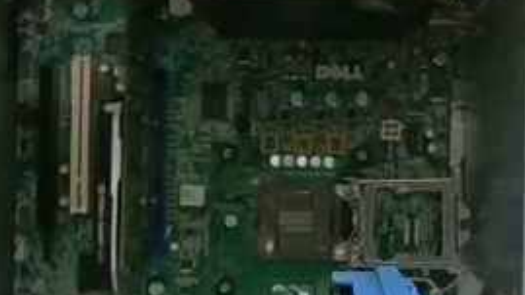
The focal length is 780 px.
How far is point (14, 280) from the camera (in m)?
0.43
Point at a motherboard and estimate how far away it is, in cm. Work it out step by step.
Pixel: (209, 170)
Edges: (17, 206), (458, 214)
Apparent size = √((458 - 17)² + (214 - 206)²) = 441 px
Actual size ≈ 24.5 cm
Depth = focal length · actual size / apparent size = 780 · 24.5 / 441 = 43.3 cm
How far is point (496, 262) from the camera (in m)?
0.34
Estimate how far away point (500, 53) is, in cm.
34.3
